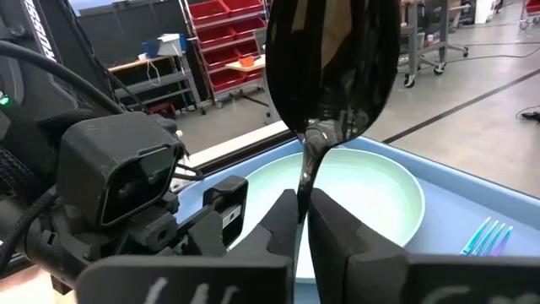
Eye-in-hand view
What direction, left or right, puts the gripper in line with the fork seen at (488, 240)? right
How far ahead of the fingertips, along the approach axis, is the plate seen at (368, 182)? 0.246 metres
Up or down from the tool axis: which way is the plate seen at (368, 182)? down
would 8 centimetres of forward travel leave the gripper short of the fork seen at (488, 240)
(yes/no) yes
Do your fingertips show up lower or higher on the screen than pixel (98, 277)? higher
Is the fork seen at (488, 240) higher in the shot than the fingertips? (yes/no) no
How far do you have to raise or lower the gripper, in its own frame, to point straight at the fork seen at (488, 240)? 0.120 metres down
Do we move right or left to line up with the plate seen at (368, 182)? right
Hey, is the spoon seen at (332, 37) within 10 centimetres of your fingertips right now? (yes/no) yes
